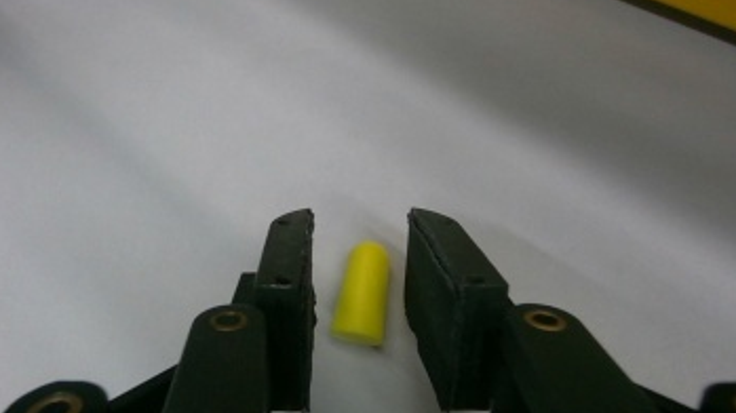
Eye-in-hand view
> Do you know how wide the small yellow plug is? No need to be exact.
1 cm
